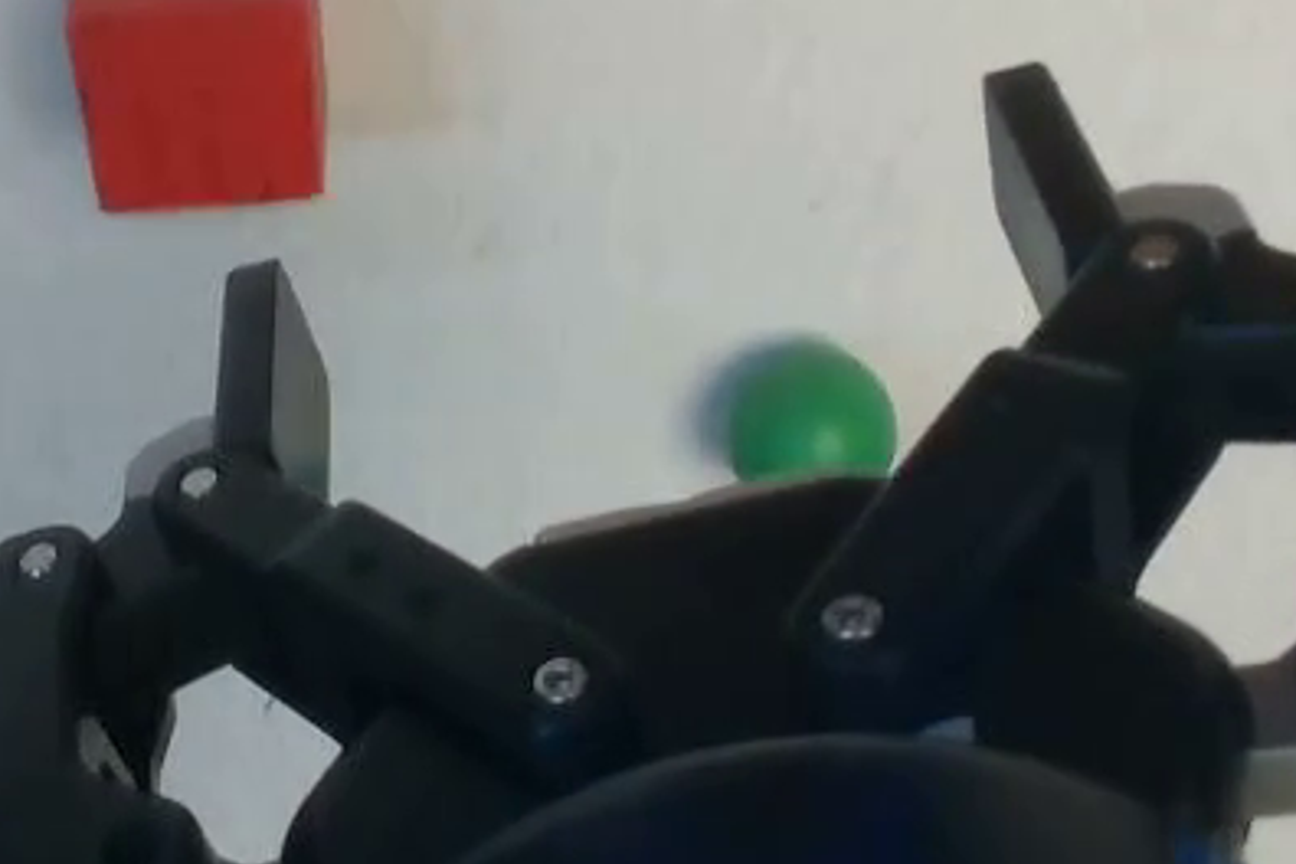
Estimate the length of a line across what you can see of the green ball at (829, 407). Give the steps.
Physical size ≈ 4.0 cm
Edge pixels: (732, 413), (892, 404)
Apparent size = √((892 − 732)² + (413 − 404)²) = 160 px
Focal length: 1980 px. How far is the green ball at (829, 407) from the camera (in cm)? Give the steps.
Depth = focal length × physical size / apparent size = 1980 × 4.0 / 160 = 49.5 cm
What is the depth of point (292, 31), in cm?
40.4
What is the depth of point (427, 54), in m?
0.464
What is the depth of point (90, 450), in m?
0.542
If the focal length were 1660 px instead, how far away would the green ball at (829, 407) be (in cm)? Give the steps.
Depth = focal length × physical size / apparent size = 1660 × 4.0 / 160 = 41.5 cm
